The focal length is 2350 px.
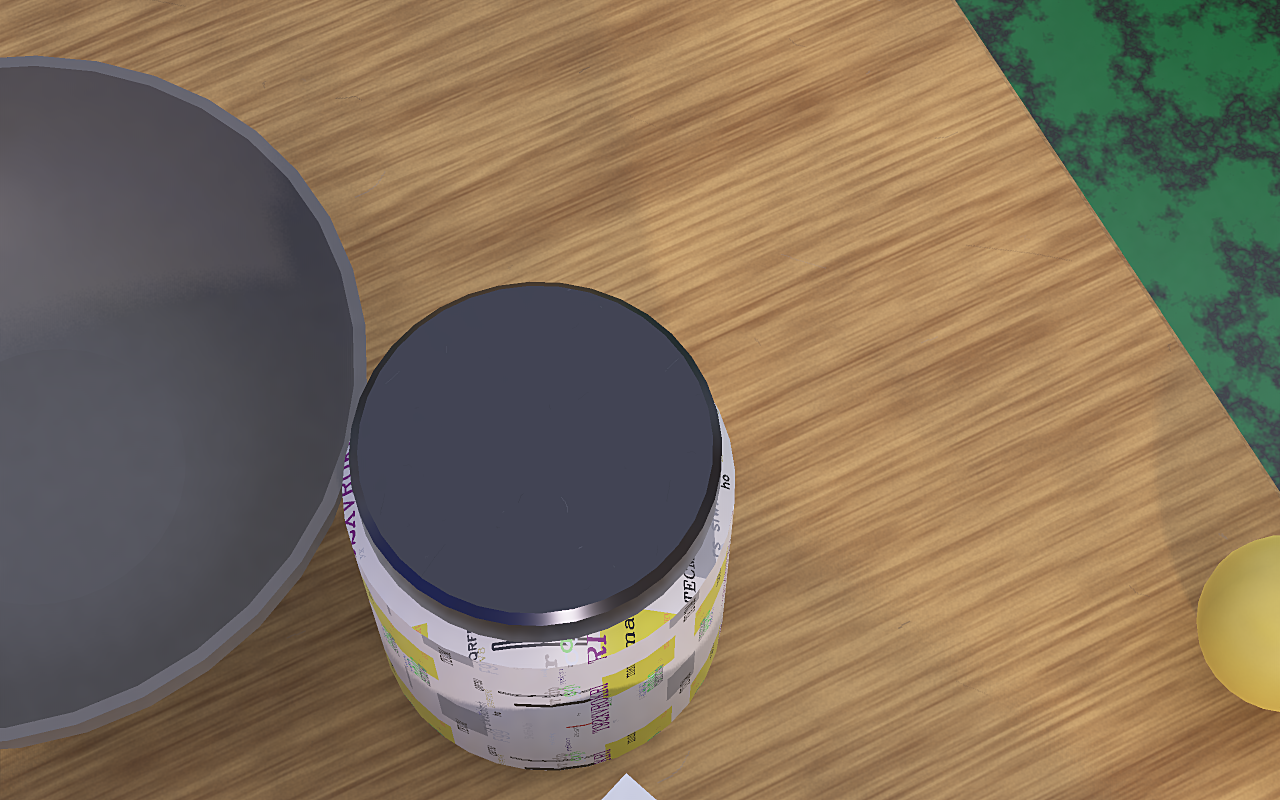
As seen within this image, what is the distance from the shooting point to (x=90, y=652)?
0.58 meters

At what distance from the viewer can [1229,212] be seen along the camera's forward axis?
4.489ft

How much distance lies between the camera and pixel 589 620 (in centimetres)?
48.5

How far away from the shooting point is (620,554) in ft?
1.60

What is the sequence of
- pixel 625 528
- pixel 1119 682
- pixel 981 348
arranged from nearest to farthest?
pixel 625 528 → pixel 1119 682 → pixel 981 348

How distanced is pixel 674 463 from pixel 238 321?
0.538ft

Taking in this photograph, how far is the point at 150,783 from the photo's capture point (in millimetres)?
577

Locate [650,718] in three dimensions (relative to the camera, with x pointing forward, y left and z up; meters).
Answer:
(0.559, -0.002, -0.076)

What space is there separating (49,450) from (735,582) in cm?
18.0

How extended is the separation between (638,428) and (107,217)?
19.1cm

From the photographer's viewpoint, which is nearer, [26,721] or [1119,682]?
[26,721]

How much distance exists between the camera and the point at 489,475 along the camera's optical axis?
0.49 meters

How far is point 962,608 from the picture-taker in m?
0.59

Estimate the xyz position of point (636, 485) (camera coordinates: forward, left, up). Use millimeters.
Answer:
(493, 1, -18)

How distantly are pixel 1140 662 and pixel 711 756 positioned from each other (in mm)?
111

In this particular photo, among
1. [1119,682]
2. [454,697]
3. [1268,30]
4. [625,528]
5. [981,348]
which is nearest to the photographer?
[625,528]

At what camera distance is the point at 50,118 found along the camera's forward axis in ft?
1.97

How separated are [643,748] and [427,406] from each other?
125 mm

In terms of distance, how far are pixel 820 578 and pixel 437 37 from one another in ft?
0.63

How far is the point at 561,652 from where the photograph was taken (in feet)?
1.63

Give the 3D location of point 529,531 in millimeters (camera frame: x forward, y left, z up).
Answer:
(489, 23, -27)

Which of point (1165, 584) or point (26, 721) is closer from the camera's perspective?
point (26, 721)
